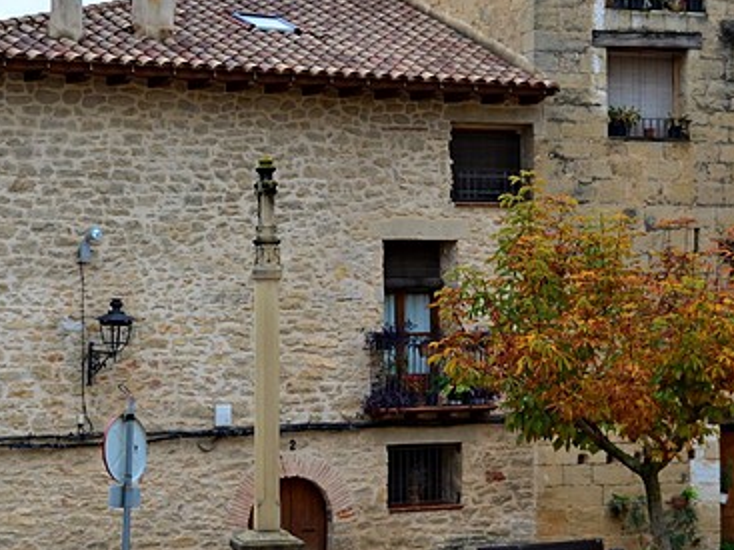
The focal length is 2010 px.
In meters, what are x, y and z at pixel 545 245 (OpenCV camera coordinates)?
(1.76, -0.30, 19.85)

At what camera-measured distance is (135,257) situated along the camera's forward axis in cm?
2460

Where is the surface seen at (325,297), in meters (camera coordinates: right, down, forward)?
(-0.53, 0.28, 25.59)

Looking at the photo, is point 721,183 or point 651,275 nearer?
point 651,275

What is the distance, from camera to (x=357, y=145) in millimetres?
25826

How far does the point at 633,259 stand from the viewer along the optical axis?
70.9 ft

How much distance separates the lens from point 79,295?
2429 cm

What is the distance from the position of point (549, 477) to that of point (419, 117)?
16.7ft

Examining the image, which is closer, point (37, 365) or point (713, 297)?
point (713, 297)

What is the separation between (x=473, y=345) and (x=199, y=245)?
5463 mm

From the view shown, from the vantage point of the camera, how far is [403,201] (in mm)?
26038

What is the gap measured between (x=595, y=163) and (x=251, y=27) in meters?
4.94

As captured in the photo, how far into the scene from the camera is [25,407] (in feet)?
78.8

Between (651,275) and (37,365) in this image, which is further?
(37,365)

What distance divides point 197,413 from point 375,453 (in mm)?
2449

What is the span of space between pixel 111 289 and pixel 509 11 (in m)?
6.89

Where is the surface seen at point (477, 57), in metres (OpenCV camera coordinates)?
(1.46, -2.91, 26.68)

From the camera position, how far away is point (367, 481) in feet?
84.7

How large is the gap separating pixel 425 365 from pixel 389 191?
2306 millimetres

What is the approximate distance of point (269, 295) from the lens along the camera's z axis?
19709 mm

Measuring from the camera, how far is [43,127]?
2420 cm
